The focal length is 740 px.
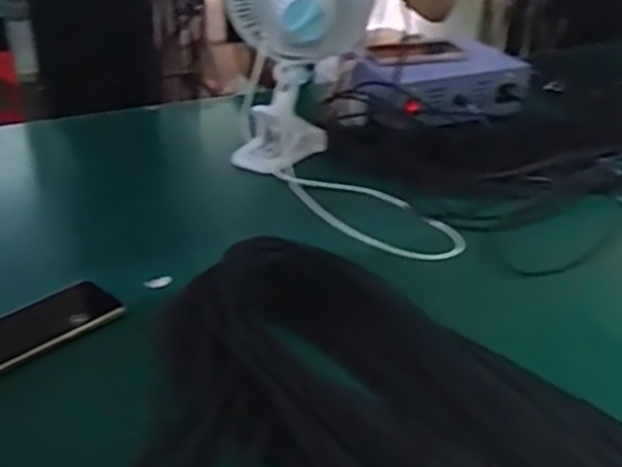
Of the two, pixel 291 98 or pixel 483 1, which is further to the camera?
pixel 483 1

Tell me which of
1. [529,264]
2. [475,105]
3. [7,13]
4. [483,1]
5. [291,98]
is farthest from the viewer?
[7,13]

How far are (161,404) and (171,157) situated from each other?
76.5 cm

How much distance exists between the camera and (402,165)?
1.127 m

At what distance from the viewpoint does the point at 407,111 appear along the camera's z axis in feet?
3.677

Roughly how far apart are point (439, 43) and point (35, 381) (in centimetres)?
87.0

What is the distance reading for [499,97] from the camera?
1235mm

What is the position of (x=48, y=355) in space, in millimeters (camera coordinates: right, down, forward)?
(-238, 111, 679)

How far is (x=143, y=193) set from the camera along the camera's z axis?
1.389 metres

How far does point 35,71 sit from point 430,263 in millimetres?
2163

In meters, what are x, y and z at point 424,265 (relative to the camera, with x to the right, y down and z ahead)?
(0.130, 0.036, 0.848)

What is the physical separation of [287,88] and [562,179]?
0.395m

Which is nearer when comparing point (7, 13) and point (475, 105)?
point (475, 105)

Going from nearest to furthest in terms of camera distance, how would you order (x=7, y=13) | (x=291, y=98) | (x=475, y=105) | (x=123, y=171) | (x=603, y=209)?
(x=603, y=209) < (x=291, y=98) < (x=475, y=105) < (x=123, y=171) < (x=7, y=13)

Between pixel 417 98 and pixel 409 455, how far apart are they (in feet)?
2.276

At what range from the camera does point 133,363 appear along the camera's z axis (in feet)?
2.152

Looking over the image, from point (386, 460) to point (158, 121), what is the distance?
84.1cm

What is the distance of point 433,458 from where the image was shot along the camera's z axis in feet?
1.745

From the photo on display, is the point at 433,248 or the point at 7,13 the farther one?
the point at 7,13

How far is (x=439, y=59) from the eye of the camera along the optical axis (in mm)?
1189

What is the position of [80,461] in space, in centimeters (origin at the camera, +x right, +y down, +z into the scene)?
(-17.3, 17.1, 55.9)

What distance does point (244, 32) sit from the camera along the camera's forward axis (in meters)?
1.348

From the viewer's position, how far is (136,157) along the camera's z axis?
4.239ft
